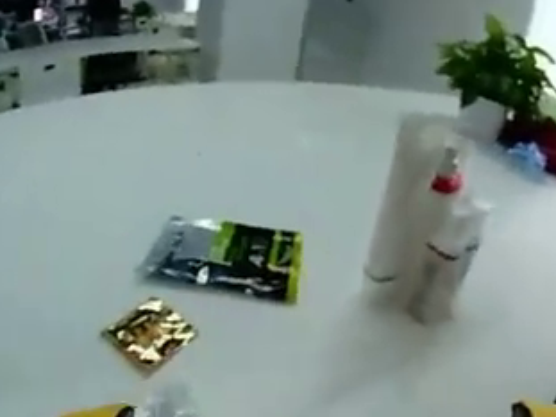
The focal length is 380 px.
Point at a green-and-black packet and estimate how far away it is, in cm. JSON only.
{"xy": [226, 256], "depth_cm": 39.0}
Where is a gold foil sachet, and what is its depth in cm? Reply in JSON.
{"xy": [149, 333], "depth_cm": 29.3}
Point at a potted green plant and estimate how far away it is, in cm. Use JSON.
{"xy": [503, 72], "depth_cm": 90.7}
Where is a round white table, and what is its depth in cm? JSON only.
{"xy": [61, 201], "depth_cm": 43.2}
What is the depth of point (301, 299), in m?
0.358
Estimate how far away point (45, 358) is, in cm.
24.5
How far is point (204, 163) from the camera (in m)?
0.577
